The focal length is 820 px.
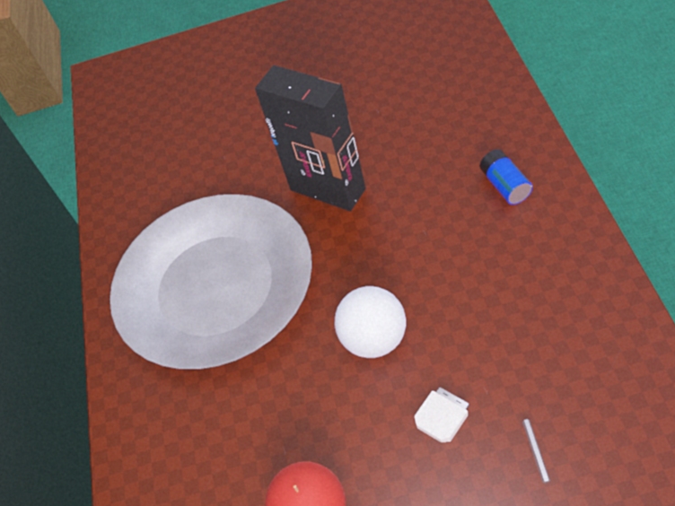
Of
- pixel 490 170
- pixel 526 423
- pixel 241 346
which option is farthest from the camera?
pixel 490 170

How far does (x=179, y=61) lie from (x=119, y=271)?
0.39 metres

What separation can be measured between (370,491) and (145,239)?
0.41 metres

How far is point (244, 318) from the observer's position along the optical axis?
36.26 inches

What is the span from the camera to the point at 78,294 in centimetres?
142.1

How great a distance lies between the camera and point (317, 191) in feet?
3.25

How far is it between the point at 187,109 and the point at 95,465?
0.51 metres

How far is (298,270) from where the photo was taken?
0.93 meters

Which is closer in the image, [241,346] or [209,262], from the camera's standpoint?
[241,346]

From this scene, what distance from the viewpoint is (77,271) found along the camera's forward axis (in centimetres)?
145.3

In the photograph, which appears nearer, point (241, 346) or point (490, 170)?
point (241, 346)

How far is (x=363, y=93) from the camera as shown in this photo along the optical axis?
109.9 cm

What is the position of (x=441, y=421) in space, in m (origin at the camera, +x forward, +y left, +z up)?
(0.802, -0.101, -0.164)

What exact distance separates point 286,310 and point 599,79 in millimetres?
1609

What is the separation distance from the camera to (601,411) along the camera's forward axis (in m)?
0.79

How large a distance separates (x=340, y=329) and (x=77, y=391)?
624mm

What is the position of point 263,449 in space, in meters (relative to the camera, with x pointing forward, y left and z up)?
(0.831, 0.075, -0.198)

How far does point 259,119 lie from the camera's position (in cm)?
110.6

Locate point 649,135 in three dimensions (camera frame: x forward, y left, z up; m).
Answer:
(2.075, -0.785, 0.295)

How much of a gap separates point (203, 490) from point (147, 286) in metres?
0.26

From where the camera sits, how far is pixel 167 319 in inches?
36.94

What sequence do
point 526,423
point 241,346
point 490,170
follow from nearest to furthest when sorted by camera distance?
point 526,423 → point 241,346 → point 490,170

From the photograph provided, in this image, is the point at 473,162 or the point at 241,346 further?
the point at 473,162
